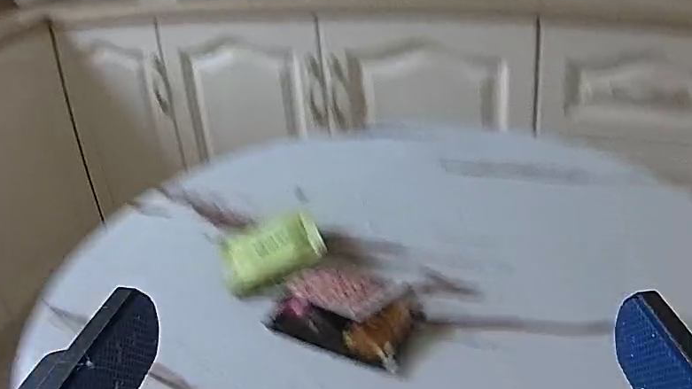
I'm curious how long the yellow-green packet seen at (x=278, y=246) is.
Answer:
~0.078 m
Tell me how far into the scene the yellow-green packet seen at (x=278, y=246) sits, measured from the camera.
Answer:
~0.397 m
